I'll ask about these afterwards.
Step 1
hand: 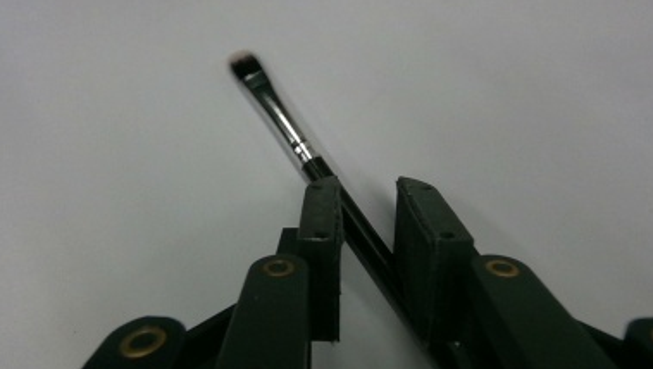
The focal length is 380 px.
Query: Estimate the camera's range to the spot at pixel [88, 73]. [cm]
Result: 13.7
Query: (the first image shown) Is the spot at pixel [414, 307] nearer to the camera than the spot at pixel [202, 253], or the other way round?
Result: spot at pixel [414, 307]
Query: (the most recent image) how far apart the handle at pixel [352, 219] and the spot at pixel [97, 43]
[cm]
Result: 12.0
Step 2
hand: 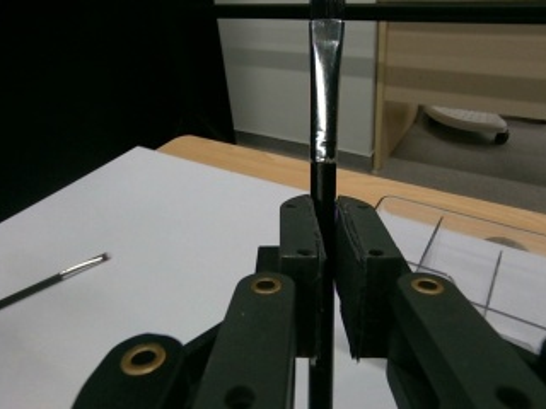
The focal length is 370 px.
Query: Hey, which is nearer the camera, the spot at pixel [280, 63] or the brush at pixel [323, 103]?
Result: brush at pixel [323, 103]
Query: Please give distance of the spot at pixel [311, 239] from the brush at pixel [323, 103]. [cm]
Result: 3.3
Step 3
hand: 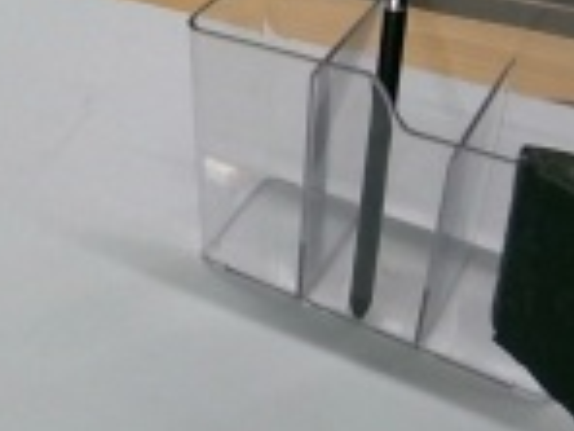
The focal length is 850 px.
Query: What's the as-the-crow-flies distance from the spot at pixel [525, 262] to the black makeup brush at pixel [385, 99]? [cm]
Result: 14.0
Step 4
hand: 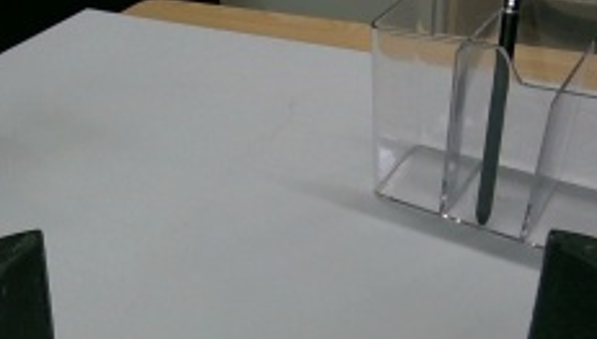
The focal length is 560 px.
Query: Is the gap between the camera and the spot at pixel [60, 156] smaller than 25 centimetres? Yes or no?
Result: no
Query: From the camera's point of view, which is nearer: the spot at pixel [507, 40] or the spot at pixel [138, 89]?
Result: spot at pixel [507, 40]
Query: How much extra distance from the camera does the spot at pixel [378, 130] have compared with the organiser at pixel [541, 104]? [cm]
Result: 5.6
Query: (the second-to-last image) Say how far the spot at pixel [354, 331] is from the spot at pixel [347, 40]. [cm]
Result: 9.9
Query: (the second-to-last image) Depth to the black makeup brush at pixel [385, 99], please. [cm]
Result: 23.9
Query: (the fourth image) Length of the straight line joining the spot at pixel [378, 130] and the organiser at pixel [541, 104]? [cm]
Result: 8.1
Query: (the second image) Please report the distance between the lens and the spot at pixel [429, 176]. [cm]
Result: 154.9
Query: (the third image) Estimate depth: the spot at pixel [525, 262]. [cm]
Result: 10.4
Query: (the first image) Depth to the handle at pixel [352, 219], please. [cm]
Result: 9.8
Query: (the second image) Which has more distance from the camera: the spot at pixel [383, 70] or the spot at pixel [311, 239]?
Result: spot at pixel [383, 70]
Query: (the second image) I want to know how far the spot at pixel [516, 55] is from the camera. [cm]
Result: 112.1
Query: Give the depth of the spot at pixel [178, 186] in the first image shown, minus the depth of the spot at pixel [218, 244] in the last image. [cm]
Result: -18.8
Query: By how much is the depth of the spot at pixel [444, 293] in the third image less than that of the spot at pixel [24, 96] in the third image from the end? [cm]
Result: 91.8
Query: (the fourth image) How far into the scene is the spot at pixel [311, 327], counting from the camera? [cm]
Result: 25.6
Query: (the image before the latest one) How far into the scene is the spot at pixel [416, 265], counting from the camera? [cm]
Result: 27.3
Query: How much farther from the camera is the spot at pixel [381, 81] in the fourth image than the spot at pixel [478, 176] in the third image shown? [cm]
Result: 4.4
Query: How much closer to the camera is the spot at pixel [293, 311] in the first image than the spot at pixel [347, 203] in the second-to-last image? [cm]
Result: 21.1
